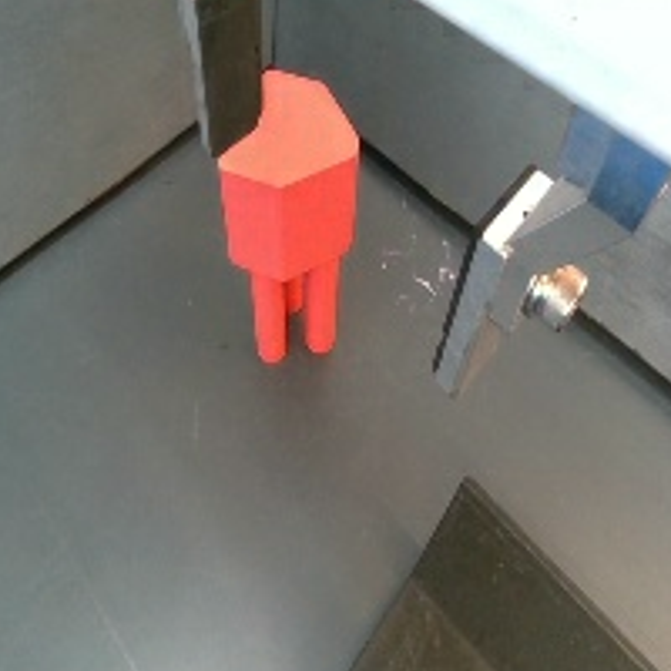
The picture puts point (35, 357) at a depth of 0.272 meters.
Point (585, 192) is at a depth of 0.098 meters.
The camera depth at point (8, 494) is 0.237 meters.
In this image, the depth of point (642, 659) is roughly 0.188 meters.
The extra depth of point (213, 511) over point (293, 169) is 0.041 meters.
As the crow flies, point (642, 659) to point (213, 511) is 0.172 meters.
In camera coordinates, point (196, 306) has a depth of 0.293 meters.
